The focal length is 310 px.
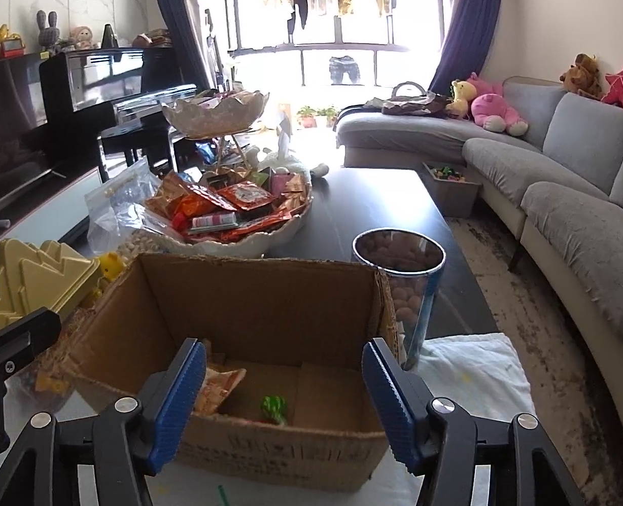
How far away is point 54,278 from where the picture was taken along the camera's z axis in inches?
11.15

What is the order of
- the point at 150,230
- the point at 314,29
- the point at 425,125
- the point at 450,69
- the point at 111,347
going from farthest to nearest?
the point at 314,29
the point at 450,69
the point at 425,125
the point at 150,230
the point at 111,347

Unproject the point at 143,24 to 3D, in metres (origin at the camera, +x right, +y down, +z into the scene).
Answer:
(-1.461, -2.105, 1.965)

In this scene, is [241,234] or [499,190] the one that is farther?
[499,190]

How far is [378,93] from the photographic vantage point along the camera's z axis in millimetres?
3635

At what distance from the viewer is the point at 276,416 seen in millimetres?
279

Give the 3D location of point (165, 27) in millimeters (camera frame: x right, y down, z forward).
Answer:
(-1247, -2039, 2029)

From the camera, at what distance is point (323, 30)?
324.3 cm

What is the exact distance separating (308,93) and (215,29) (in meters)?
1.493

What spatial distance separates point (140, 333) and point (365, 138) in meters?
1.683

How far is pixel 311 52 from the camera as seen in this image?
11.380 ft

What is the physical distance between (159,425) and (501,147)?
1.668m

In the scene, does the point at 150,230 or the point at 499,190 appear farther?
the point at 499,190

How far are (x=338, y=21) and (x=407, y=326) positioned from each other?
4.126 meters

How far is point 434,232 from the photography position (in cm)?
61.6

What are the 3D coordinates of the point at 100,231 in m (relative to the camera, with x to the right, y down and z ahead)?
(-0.340, -0.037, 0.424)

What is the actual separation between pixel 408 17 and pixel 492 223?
2.725 metres

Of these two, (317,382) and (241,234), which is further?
(241,234)

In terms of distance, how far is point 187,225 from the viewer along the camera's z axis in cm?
46.1

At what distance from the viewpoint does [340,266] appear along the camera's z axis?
257mm

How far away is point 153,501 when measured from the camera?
19.5 cm

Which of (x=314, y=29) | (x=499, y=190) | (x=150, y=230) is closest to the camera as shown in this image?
(x=150, y=230)

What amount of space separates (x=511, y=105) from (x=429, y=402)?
251.3cm
